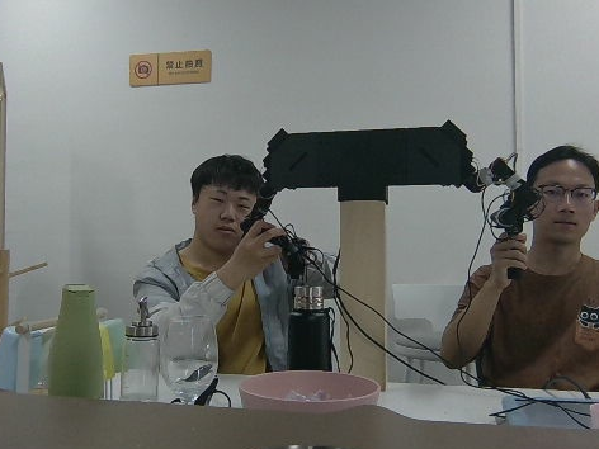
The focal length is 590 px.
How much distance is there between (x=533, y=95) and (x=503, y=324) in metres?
1.27

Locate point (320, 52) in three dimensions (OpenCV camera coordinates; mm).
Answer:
(92, -766, 2652)

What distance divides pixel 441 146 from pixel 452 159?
3.5cm

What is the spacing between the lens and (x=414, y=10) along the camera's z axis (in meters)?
2.60

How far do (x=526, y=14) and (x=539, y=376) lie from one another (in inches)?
64.63

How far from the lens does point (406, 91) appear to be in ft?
8.49

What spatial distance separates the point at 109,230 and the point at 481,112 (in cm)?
174.4

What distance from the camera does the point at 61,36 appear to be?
9.352 feet

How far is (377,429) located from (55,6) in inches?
114.66

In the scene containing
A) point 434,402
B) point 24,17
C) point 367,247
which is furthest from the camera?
point 24,17

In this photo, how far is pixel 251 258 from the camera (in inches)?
50.03

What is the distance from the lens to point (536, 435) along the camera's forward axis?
0.57 meters

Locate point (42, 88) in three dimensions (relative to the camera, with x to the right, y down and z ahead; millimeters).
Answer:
(-1257, -668, 2846)

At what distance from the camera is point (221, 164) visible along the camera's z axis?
5.128 ft

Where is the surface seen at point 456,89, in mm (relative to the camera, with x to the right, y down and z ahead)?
(665, -574, 2555)

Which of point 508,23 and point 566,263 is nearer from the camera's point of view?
point 566,263

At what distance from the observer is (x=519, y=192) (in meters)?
1.26

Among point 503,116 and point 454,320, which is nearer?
point 454,320

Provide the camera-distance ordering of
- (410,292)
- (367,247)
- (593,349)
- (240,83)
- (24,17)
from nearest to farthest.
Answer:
1. (367,247)
2. (593,349)
3. (410,292)
4. (240,83)
5. (24,17)

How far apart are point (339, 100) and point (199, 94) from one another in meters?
0.65

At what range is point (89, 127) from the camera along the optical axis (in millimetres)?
2794

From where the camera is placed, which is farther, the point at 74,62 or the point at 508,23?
the point at 74,62

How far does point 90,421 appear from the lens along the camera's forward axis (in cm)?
60.0
